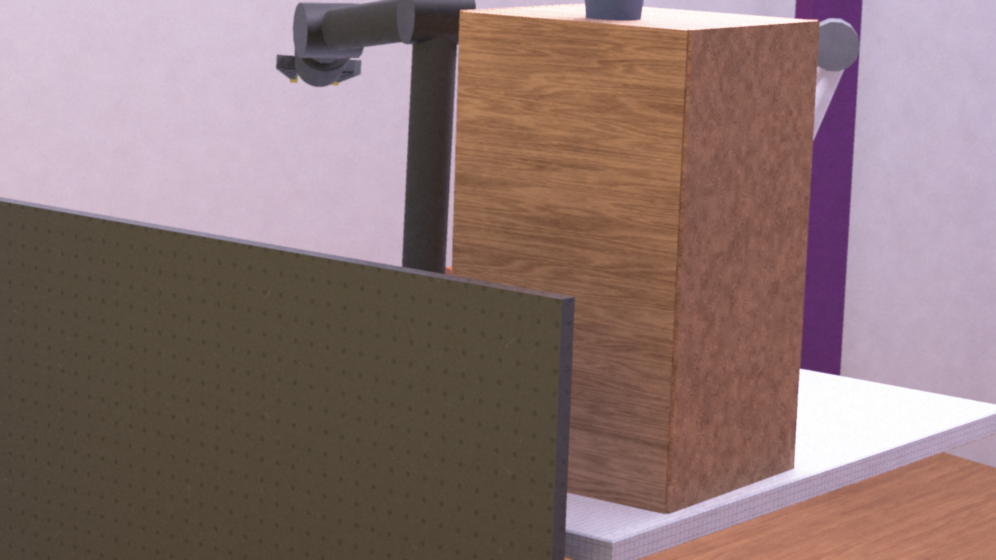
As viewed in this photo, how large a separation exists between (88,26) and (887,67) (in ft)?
6.974

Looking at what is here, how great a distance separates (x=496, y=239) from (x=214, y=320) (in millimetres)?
312

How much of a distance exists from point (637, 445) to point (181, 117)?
3.341 m

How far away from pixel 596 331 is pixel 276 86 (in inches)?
133.91

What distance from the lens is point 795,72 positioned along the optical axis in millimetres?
2608

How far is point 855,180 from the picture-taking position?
6.498 metres

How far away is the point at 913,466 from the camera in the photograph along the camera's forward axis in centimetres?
615.5

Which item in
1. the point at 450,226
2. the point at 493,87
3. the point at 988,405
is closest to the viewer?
the point at 493,87

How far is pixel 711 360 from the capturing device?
2.546 metres

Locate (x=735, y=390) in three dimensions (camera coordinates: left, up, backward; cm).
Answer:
(-25.4, -11.8, -259.5)

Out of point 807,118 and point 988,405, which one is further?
point 988,405

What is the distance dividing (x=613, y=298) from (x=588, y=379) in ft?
0.309

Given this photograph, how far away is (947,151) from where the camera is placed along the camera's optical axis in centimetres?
622.4

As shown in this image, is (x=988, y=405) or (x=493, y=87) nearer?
(x=493, y=87)

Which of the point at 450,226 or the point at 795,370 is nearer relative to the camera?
the point at 795,370

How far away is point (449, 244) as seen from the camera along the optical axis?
6221 millimetres

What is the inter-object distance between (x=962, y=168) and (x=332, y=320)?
397.6 centimetres

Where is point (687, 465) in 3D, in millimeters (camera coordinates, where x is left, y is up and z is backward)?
(-197, -193, -2534)

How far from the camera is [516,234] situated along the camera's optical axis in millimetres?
2586

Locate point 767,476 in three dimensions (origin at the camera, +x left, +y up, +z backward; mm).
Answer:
(-297, -216, -2676)

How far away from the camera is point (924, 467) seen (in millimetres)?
6152

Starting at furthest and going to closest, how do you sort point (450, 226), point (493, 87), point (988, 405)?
1. point (450, 226)
2. point (988, 405)
3. point (493, 87)

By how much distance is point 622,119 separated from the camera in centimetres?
248.8
